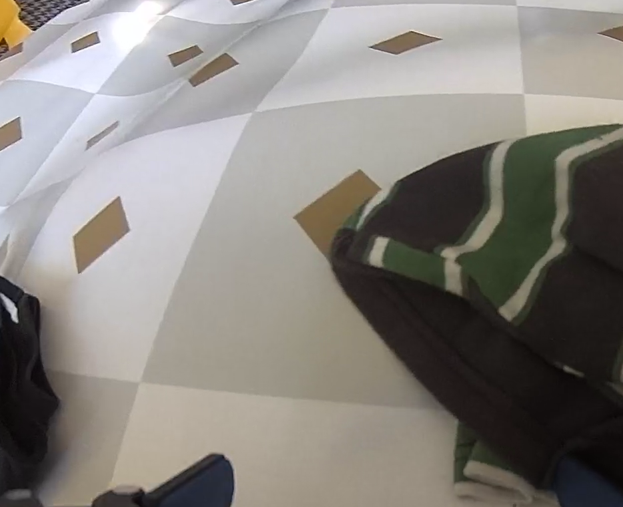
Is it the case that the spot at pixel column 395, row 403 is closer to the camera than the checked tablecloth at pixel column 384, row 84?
Yes.

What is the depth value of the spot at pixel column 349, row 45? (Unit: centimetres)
37.9 cm.

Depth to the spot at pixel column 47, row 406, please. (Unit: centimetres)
22.0 cm.

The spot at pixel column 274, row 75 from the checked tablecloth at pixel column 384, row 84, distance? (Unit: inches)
4.1 in.

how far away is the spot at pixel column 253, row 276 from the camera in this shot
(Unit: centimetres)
23.9 cm.

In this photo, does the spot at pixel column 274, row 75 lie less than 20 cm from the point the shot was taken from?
No.

